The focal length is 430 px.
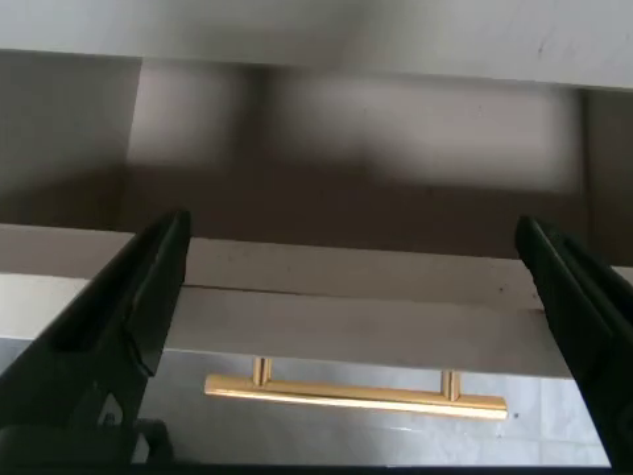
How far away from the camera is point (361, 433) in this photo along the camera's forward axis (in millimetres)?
575

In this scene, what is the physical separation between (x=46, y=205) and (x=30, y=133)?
3.8 cm

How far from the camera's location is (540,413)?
55.6cm

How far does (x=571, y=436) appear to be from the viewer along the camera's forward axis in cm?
56.0

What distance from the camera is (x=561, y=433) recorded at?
1.834 feet

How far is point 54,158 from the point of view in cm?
24.1

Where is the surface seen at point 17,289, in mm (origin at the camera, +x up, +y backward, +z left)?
(-17, -140, 96)

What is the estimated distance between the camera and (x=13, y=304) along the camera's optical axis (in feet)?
0.46

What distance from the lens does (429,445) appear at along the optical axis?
1.866 ft

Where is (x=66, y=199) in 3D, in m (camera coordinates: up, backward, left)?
(0.022, -0.250, 0.144)

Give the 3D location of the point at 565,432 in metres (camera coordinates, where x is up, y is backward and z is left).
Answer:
(-0.257, -0.559, -0.328)

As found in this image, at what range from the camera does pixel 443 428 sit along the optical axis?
0.57 m

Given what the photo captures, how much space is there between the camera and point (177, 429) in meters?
0.60
